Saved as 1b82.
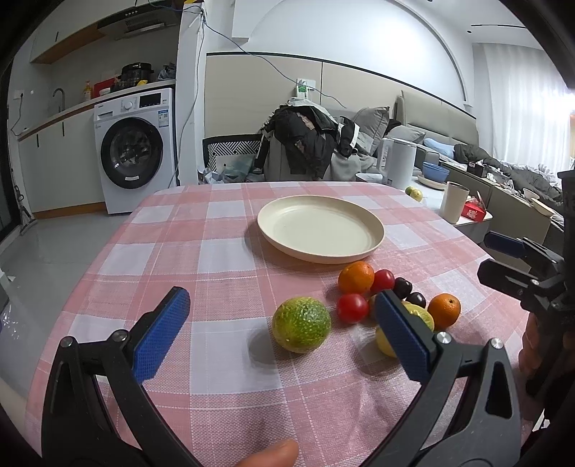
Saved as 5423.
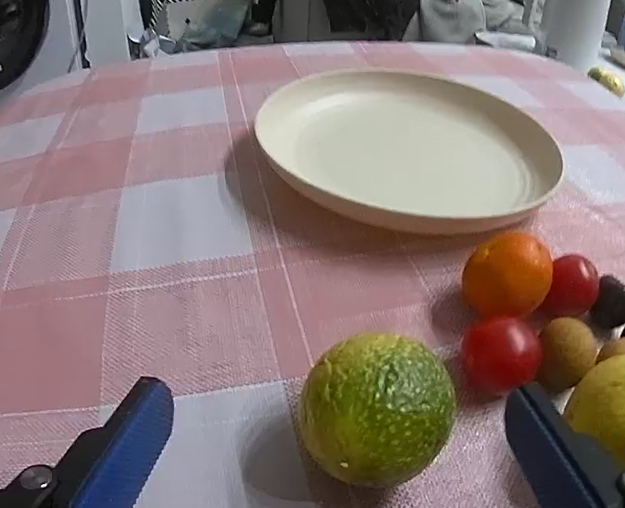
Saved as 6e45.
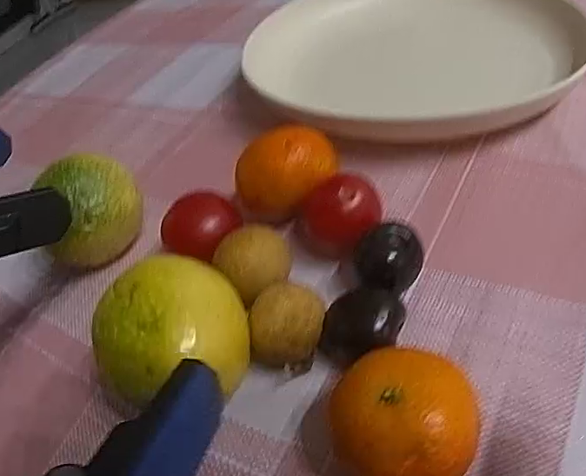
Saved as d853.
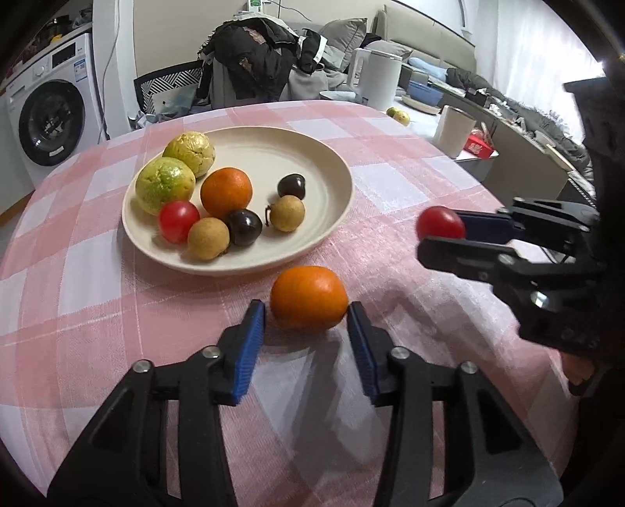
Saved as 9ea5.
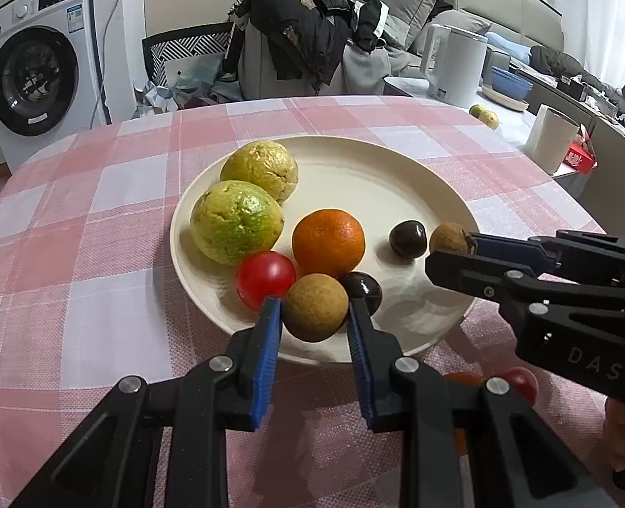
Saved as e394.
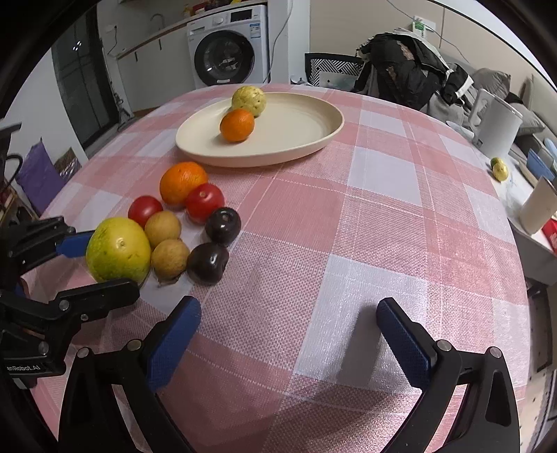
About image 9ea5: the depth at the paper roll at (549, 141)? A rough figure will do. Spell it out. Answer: Forty-six centimetres
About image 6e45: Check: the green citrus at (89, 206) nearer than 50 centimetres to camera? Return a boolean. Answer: True
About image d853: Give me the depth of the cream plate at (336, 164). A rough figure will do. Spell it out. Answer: Twenty-two centimetres
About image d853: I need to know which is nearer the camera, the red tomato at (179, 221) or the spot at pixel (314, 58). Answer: The red tomato at (179, 221)
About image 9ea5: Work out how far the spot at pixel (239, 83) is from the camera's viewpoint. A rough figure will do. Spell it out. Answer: One hundred thirty-six centimetres
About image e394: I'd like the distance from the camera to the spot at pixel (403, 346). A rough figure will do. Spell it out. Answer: Eight centimetres
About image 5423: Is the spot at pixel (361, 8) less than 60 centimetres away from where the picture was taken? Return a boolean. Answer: False
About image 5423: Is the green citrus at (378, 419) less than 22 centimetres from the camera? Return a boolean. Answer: True
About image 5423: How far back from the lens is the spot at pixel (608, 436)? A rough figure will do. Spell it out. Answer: Eleven centimetres
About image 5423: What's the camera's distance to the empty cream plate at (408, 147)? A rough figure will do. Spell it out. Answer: Thirty centimetres
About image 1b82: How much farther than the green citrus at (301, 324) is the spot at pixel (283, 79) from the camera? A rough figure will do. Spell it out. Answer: One hundred forty-eight centimetres
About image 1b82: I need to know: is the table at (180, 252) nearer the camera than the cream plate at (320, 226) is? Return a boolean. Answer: True
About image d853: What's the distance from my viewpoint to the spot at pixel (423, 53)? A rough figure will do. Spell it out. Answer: One hundred sixty-one centimetres
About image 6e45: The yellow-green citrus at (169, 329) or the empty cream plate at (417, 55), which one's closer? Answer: The yellow-green citrus
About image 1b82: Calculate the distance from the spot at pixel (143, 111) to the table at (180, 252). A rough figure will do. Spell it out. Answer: One hundred twenty-eight centimetres
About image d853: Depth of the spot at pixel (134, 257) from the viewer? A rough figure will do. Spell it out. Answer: Fifteen centimetres
